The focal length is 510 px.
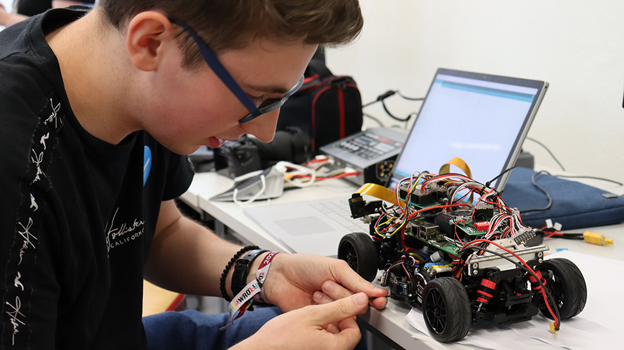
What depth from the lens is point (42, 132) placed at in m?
0.64

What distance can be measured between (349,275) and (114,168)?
0.41m

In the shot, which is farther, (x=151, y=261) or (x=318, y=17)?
(x=151, y=261)

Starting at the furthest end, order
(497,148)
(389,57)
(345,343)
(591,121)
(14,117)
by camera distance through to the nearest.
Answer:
(389,57), (591,121), (497,148), (345,343), (14,117)

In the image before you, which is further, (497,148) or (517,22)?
(517,22)

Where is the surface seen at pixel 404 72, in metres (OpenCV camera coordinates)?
(0.44, -0.49, 2.42)

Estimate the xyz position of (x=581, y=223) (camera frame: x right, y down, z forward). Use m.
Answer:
(0.56, 0.10, 1.06)

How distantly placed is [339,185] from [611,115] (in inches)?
32.2

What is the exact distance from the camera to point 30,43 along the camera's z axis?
0.70 meters

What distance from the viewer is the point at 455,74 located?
1.31 m

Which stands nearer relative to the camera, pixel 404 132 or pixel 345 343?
pixel 345 343

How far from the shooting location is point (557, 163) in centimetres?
170

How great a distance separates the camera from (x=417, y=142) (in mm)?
1356

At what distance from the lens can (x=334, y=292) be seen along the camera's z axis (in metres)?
0.82

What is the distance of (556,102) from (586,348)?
4.02ft

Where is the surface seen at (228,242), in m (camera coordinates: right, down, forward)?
(-0.19, 0.15, 1.13)

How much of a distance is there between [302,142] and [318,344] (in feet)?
3.34

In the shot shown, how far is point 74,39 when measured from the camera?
0.73m

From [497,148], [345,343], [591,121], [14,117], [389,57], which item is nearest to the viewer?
[14,117]

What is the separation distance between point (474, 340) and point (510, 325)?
0.23 feet

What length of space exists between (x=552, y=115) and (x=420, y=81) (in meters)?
0.73

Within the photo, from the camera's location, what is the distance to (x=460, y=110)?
1261 mm

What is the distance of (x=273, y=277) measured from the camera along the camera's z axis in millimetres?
957
